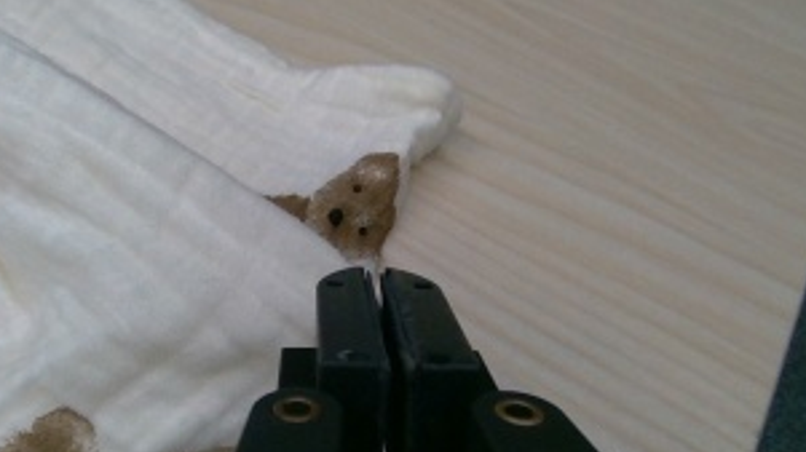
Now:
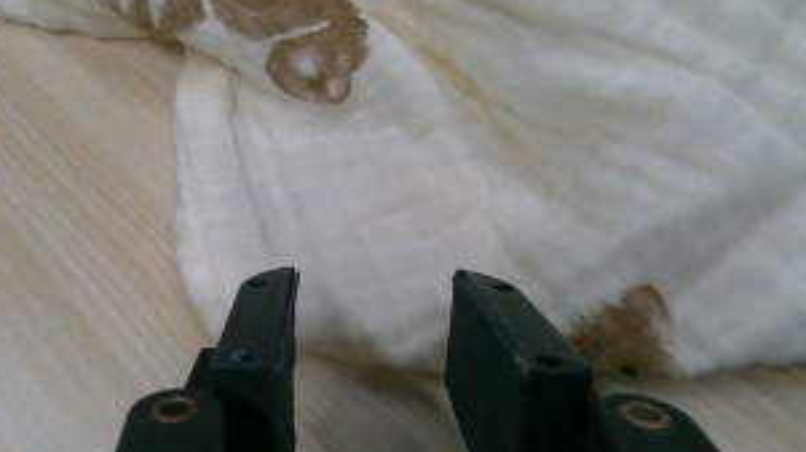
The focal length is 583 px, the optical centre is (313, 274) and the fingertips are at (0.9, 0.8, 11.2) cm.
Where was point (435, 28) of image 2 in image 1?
out of view
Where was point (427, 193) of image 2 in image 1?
out of view
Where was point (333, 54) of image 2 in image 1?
out of view
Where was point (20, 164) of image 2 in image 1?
out of view
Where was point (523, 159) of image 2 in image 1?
[14, 291]
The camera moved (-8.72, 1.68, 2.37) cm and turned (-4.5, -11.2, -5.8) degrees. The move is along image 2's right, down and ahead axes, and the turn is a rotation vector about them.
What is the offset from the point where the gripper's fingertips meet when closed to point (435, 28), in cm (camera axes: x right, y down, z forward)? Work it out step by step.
Match in image 1: out of view, so can't triangulate
Depth by eye ≈ 15.8 cm
Right of the camera = (x − centre x) × depth / focal length = (435 − 313) × 15.8 / 583 = 3.3 cm
Down from the camera = (y − centre y) × depth / focal length = (28 − 274) × 15.8 / 583 = -6.7 cm
Offset = (right, down, depth) − fingertips = (3.3, -6.7, 15.8) − (0.9, 0.8, 11.2) = (2.4, -7.5, 4.6) cm
If I closed now, would that point be between the fingertips? no
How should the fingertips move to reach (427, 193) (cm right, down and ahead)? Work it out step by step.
Match in image 1: out of view, so can't triangulate
Depth by eye ≈ 13.7 cm
Right of the camera = (x − centre x) × depth / focal length = (427 − 313) × 13.7 / 583 = 2.7 cm
Down from the camera = (y − centre y) × depth / focal length = (193 − 274) × 13.7 / 583 = -1.9 cm
Offset = (right, down, depth) − fingertips = (2.7, -1.9, 13.7) − (0.9, 0.8, 11.2) = (1.8, -2.7, 2.5) cm
If I closed now, would that point be between the fingertips? no
